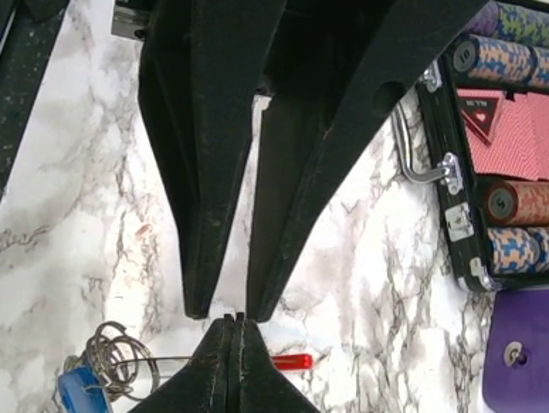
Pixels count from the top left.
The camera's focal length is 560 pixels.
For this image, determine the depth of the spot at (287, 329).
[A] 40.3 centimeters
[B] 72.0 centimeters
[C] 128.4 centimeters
A
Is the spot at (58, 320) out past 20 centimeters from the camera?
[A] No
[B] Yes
B
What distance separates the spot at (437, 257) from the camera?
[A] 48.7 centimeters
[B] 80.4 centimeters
A
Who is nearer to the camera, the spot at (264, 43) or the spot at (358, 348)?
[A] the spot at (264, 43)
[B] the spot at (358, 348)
A
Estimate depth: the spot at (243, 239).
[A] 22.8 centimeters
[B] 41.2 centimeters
B
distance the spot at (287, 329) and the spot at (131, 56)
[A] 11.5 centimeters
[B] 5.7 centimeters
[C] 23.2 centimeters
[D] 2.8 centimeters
C
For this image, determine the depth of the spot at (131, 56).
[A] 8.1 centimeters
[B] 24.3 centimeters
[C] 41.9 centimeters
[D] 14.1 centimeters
C
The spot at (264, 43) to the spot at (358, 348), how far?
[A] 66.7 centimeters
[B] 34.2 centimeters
B
